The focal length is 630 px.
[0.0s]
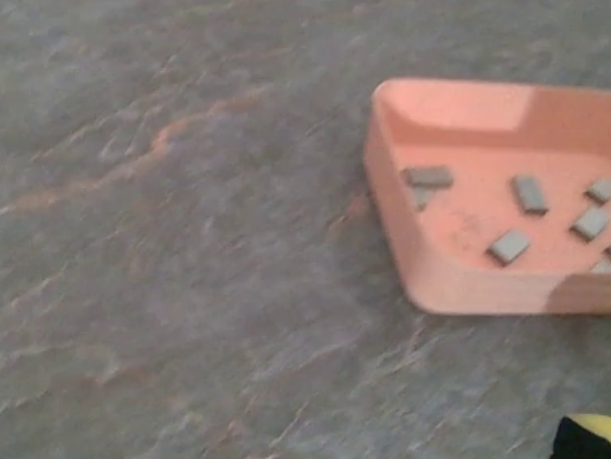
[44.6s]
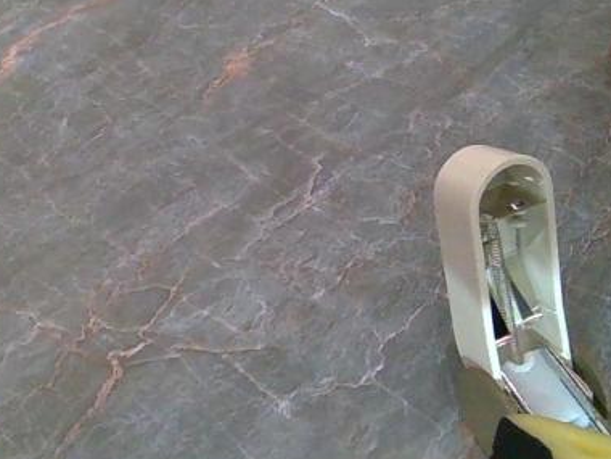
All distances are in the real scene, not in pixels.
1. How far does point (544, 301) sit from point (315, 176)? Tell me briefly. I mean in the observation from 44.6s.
About 4.0 inches.
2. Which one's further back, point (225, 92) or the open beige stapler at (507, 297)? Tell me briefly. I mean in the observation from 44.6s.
My answer is point (225, 92).
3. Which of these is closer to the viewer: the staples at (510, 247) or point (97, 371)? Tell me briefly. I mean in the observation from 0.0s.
That's point (97, 371).
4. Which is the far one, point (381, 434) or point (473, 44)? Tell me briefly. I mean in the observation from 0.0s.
It would be point (473, 44).
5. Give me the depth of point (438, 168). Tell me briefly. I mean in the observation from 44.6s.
Its depth is about 9.6 inches.
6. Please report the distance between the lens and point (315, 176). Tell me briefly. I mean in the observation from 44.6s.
Estimated at 9.5 inches.
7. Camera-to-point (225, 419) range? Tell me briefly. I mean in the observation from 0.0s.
Depth: 9.8 inches.
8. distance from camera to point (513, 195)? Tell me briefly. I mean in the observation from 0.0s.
14.7 inches.
